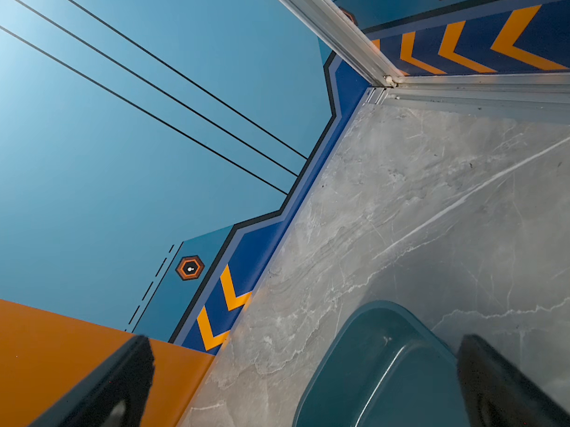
required fingertip move to reach the blue tray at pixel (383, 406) (cm)	7.4 to the right / 21.4 down / 9.9 forward
